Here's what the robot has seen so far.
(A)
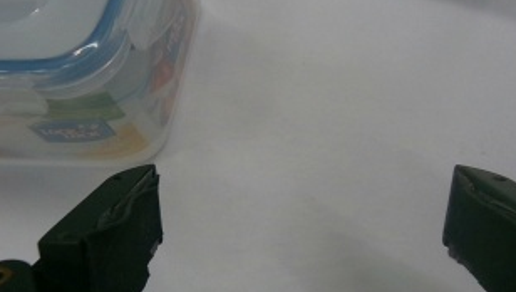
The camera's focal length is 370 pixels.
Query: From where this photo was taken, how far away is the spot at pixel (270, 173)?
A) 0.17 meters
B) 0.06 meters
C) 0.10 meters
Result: A)
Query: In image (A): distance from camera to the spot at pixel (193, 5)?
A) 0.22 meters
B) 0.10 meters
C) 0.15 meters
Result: A)
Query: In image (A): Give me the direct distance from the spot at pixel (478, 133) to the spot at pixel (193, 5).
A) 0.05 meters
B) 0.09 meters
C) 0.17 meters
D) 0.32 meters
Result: C)
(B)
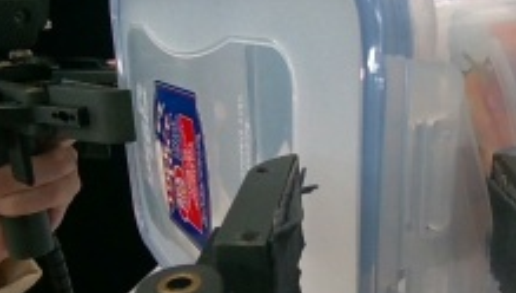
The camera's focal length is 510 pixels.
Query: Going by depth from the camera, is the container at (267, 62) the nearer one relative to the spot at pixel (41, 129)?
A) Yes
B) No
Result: A)
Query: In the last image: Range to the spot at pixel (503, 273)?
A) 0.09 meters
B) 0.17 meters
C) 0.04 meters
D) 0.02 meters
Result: A)
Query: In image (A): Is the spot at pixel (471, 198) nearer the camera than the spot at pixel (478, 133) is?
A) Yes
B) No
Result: A)
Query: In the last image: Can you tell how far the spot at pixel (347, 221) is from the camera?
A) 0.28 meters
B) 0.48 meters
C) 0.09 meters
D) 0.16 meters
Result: C)
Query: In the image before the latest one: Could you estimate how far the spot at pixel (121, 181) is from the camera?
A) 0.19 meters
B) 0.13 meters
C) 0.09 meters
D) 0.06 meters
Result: C)
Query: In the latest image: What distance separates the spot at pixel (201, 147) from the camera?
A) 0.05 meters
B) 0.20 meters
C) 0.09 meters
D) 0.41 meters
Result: B)
